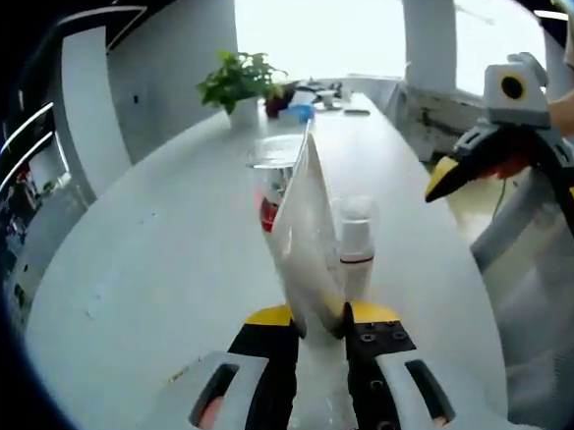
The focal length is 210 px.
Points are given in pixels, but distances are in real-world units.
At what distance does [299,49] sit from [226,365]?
229.8 centimetres

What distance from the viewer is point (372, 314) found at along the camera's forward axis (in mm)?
86

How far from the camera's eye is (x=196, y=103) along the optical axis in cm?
204.7

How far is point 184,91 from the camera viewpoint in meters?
1.943

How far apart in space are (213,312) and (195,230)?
16.6 cm

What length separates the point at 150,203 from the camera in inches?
17.64

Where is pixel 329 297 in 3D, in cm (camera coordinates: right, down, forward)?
(1.7, 3.5, 8.1)

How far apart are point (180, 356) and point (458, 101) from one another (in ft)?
8.340

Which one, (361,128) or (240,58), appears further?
(240,58)

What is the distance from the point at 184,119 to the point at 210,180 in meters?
2.300

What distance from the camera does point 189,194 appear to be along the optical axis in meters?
0.440

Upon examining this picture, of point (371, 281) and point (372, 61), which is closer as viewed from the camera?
point (371, 281)

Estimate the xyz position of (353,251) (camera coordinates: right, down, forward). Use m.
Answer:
(0.045, 0.026, 0.138)

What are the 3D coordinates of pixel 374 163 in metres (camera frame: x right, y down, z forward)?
(0.192, -0.115, 0.422)

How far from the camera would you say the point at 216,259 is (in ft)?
0.909

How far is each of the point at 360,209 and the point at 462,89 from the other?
2.546 m

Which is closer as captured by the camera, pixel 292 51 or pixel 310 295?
pixel 310 295

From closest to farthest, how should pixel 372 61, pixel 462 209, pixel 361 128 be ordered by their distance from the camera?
pixel 361 128
pixel 462 209
pixel 372 61

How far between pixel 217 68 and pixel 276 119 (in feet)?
5.450

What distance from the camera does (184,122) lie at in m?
2.192

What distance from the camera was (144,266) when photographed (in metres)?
0.285

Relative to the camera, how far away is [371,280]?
0.701ft

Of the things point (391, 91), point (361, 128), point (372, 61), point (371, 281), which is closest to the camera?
point (371, 281)
